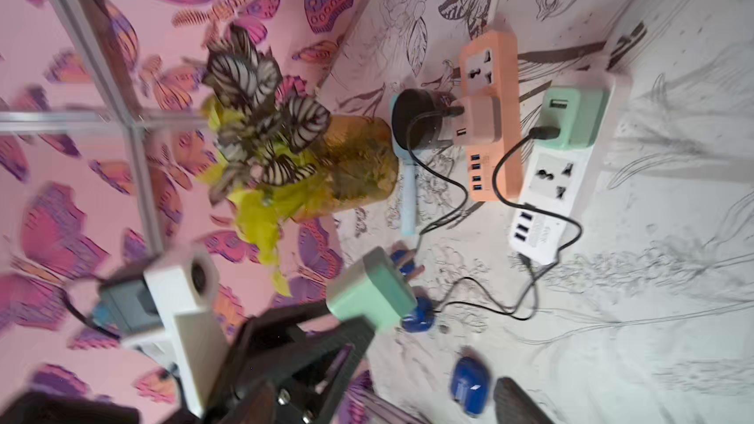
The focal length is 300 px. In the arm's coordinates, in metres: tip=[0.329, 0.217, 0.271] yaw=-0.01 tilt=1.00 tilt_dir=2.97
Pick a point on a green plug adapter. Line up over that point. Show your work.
Green plug adapter: pixel (573, 107)
Going straight down, the gripper lands at: (670, 235)
Error right in the image ≈ -0.050 m
Error up in the image ≈ 0.087 m
Image right, in the arm's axes = (cos(yaw), sin(yaw)) = (cos(-0.01), sin(-0.01)) = (1.000, -0.010)
Image up, in the arm's axes = (-sin(yaw), cos(yaw)) = (0.010, 1.000)
Move = error right × image right + error up × image up = -0.050 × (1.000, -0.010) + 0.087 × (0.010, 1.000) = (-0.049, 0.087) m
New position = tip + move = (0.329, 0.217) + (-0.049, 0.087) = (0.280, 0.304) m
Length of the move = √((-0.049)² + 0.087²) = 0.100 m
Lined up before the move (within 0.02 m)? 0.100 ≥ 0.02, so no
